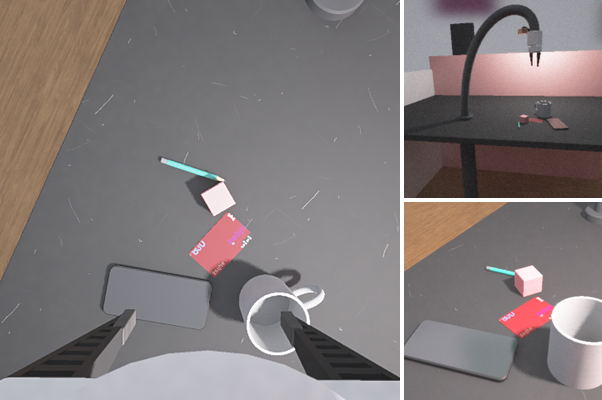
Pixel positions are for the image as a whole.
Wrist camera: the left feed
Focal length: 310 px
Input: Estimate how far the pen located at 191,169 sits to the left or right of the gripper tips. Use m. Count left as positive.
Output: 0.027
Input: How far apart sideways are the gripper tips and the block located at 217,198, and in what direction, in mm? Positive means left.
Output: -11
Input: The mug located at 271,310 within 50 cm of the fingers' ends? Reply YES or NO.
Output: YES
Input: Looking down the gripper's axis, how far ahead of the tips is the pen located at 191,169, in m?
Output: 0.290
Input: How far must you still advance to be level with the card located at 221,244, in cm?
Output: 30.0
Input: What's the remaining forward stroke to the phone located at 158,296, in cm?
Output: 29.2
